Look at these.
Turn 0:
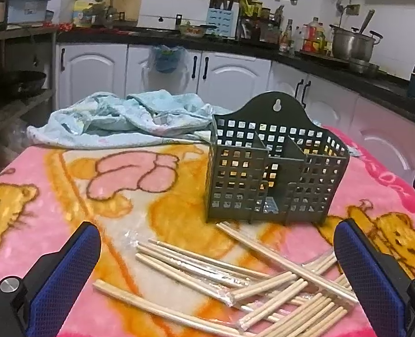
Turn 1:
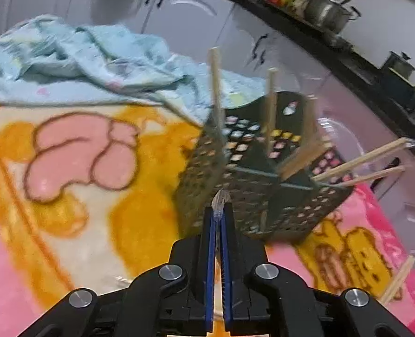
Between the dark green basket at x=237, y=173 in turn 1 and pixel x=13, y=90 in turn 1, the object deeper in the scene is pixel x=13, y=90 in turn 1.
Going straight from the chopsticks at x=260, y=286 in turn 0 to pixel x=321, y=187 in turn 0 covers 16.6 centimetres.
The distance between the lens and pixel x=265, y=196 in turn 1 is 27.0 centimetres.
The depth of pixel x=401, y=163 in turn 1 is 57.2 centimetres.
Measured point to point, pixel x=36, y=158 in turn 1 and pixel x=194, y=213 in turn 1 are 18.7 centimetres apart.
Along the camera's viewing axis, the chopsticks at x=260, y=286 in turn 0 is 25.8 centimetres out.
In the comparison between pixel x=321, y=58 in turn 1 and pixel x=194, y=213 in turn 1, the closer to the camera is pixel x=194, y=213 in turn 1.
